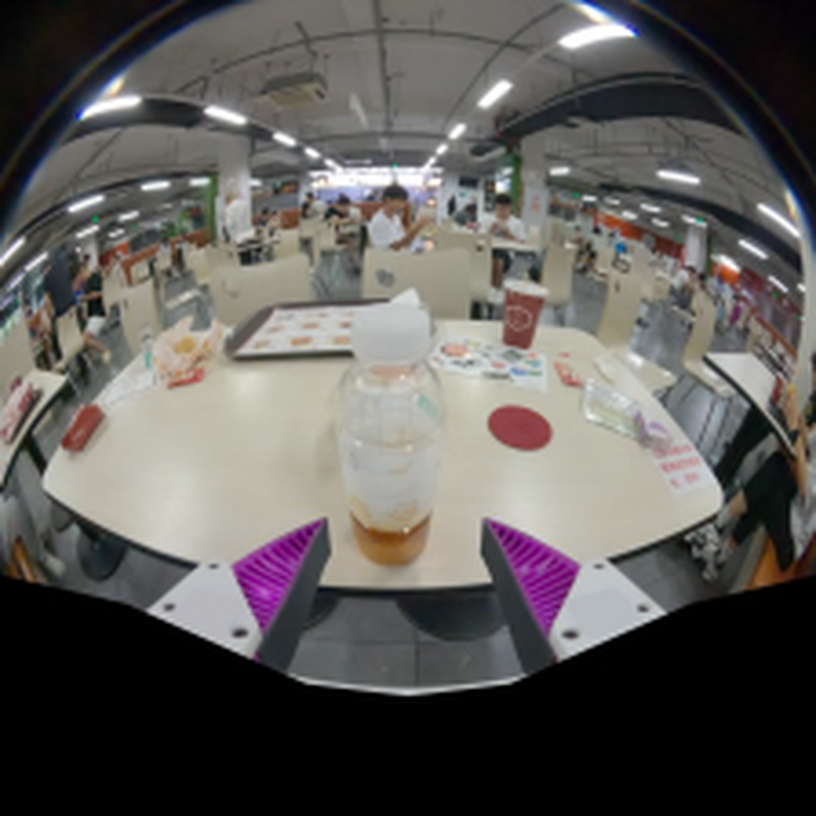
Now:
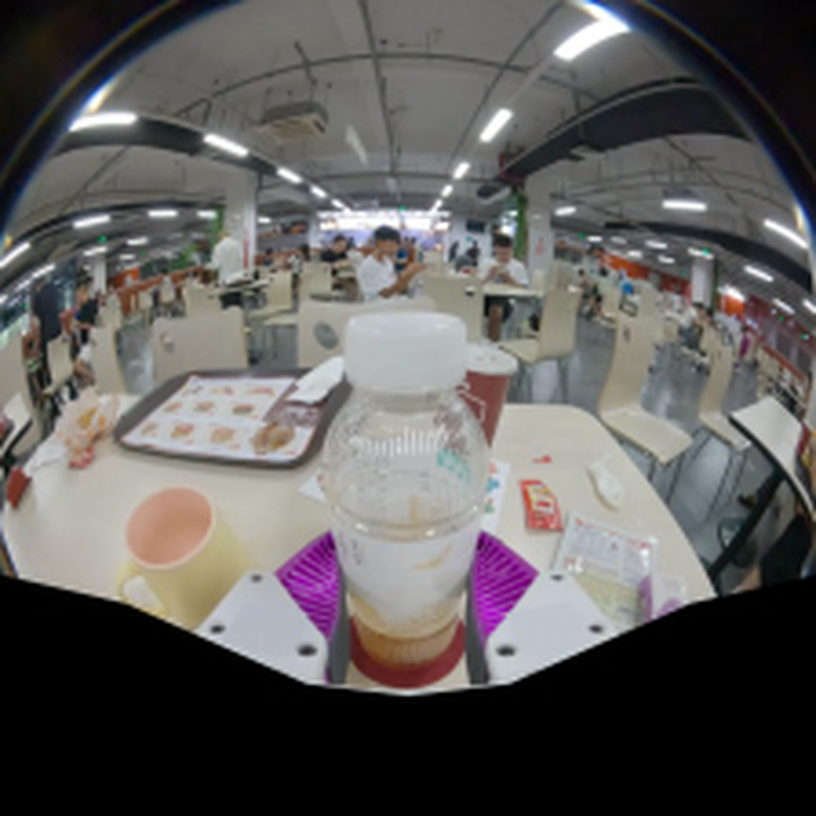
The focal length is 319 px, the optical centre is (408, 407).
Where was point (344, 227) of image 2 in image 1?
[335, 184]
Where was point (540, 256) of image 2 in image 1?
[535, 213]
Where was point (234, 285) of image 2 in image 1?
[244, 245]
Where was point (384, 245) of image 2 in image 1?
[392, 203]
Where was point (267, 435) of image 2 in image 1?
hidden
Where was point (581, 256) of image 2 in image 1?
[574, 213]
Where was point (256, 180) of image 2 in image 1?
[249, 145]
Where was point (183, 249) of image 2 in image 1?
[173, 218]
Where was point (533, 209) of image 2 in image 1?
[529, 168]
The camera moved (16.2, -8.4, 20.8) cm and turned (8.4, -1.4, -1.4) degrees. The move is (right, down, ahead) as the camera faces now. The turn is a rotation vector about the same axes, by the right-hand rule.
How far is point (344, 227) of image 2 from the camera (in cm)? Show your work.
Same point in image 1: (335, 184)
Lens distortion: too large to triangulate
Depth ≈ 660.0 cm
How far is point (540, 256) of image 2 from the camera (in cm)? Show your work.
Same point in image 1: (535, 213)
Lens distortion: too large to triangulate
Depth ≈ 573.1 cm
